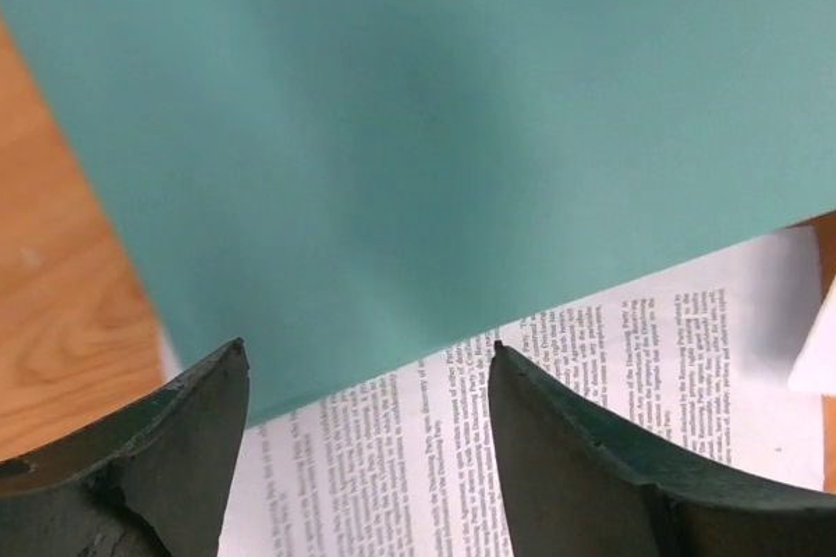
Lining my fingers up with the thin teal card folder at pixel (408, 139) takes a sideways move of 0.015 m right.
Along the gripper's pointing direction, the thin teal card folder at pixel (408, 139) lies ahead of the fingertips by 0.115 m.
From the fingertips, the distance to the printed page at pixel (364, 529) comes to 0.136 m.
